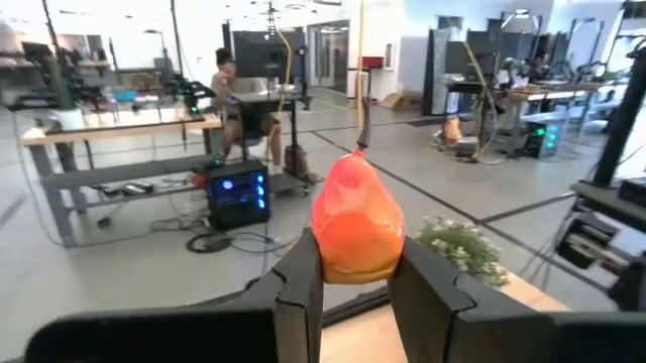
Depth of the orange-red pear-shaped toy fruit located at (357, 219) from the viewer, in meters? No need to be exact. 0.09 m
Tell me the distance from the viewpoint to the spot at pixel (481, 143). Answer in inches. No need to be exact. 192 in
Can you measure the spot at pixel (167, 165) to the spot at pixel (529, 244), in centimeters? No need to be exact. 302 cm
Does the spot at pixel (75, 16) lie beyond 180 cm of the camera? Yes
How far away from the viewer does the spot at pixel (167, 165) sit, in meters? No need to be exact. 2.66 m
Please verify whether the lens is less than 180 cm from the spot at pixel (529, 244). No
